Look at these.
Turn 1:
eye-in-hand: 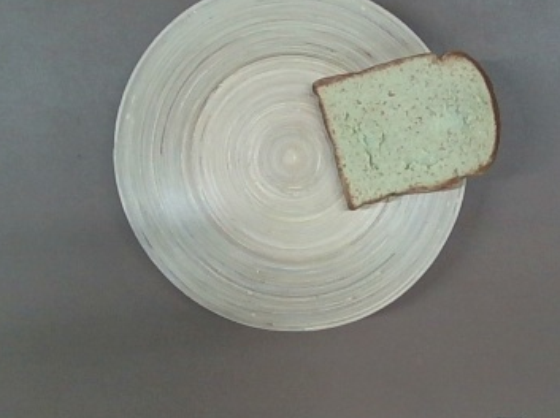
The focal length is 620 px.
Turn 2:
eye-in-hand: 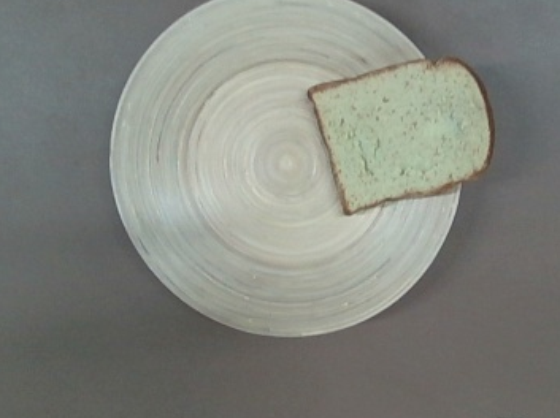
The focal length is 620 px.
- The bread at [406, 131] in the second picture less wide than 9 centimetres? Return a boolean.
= false
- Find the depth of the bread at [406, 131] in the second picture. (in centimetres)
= 50.2
